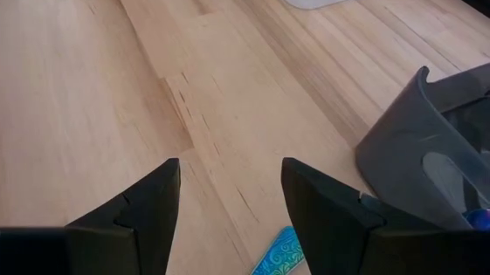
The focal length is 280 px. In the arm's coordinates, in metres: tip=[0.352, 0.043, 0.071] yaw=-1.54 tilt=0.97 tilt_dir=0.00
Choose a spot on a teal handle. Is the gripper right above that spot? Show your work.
Teal handle: pixel (281, 253)
Spot straight below the gripper: (218, 228)
Gap right in the picture ~ 0.039 m
Gap up in the picture ~ -0.014 m
Picture right, in the arm's axes = (cos(yaw), sin(yaw)) = (cos(-1.54), sin(-1.54)) = (0.031, -1.000)
Picture up, in the arm's axes = (-sin(yaw), cos(yaw)) = (1.000, 0.031)
Move = gap right * picture right + gap up * picture up = 0.039 * (0.031, -1.000) + (-0.014) * (1.000, 0.031) = (-0.013, -0.039) m
Target = tip + move = (0.352, 0.043) + (-0.013, -0.039) = (0.339, 0.004) m
Length of the move = sqrt((-0.013)**2 + (-0.039)**2) = 0.041 m
Lined up (within 0.02 m)? 0.041 >= 0.02, so no
